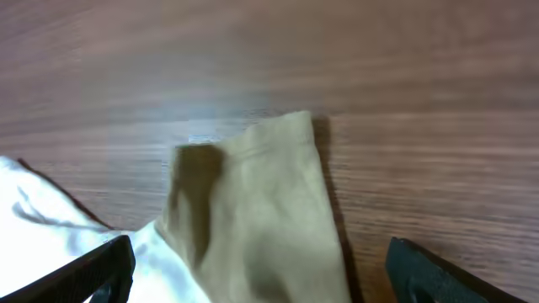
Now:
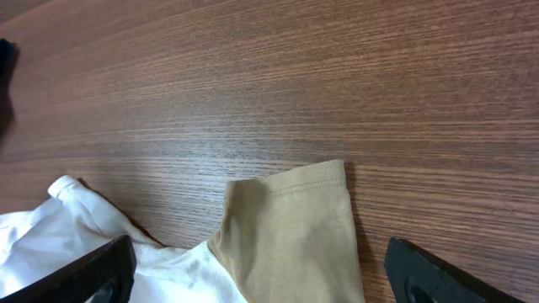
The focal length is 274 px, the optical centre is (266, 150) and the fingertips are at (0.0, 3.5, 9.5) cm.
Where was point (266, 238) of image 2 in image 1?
[223, 214]
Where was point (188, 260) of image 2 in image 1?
[134, 244]
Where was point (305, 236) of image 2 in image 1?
[267, 209]
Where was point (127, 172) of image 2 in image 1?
[71, 147]
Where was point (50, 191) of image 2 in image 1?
out of view
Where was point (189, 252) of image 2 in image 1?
[135, 235]
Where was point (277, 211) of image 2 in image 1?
[235, 181]
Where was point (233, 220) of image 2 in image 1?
[181, 194]
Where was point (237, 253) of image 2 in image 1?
[189, 234]
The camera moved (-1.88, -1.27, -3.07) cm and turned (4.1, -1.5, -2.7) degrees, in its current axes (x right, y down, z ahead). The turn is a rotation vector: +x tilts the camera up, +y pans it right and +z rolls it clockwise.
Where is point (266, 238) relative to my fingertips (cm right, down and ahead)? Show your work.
Same point in image 1: (223, 214)
Lens distortion: small
With the camera's turn undone = (223, 214) rotated by (-4.1, 1.5, 2.7) degrees = (226, 233)
Parallax in x = 226 - 266 = -40 px
Pixels from centre = 226 - 266 = -40 px
Depth = (focal length · move right - pixels from centre · move ahead) / parallax = (274 · (-1.88) - (-40) · (-3.07)) / (-40) = (-515.12 - 122.8) / (-40) = -637.92 / (-40) = 15.9 cm
Right of the camera = (x - centre x) · depth / focal length = (266 - 266) · 15.9 / 274 = 0.0 cm
Down from the camera = (y - centre y) · depth / focal length = (238 - 150) · 15.9 / 274 = 5.1 cm
From the fingertips = (right, down, depth) - fingertips = (0.0, 5.1, 15.9) - (0.0, 3.5, 9.5) = (0.0, 1.6, 6.4) cm
Would closing now pinch that exact spot? no
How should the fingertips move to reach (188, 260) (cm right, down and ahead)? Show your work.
Same point in image 1: (134, 244)
Lens distortion: small
With the camera's turn undone = (134, 244) rotated by (-4.1, 1.5, 2.7) degrees = (135, 259)
Parallax in x = 135 - 188 = -53 px
Pixels from centre = 135 - 266 = -131 px
Depth = (focal length · move right - pixels from centre · move ahead) / parallax = (274 · (-1.88) - (-131) · (-3.07)) / (-53) = (-515.12 - 402.17) / (-53) = -917.29 / (-53) = 17.3 cm
Right of the camera = (x - centre x) · depth / focal length = (188 - 266) · 17.3 / 274 = -4.9 cm
Down from the camera = (y - centre y) · depth / focal length = (260 - 150) · 17.3 / 274 = 6.9 cm
From the fingertips = (right, down, depth) - fingertips = (-4.9, 6.9, 17.3) - (0.0, 3.5, 9.5) = (-4.9, 3.4, 7.8) cm
Would closing now pinch that exact spot? no
